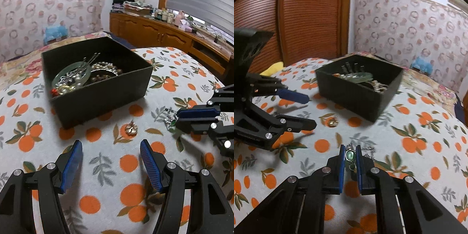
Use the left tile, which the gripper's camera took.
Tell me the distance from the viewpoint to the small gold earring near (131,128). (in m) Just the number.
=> 0.147
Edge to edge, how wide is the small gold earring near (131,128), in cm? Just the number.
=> 1.6
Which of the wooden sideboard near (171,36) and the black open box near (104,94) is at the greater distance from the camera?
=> wooden sideboard
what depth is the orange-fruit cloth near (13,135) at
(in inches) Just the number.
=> 5.2
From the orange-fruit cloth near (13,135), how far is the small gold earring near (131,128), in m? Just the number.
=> 0.169
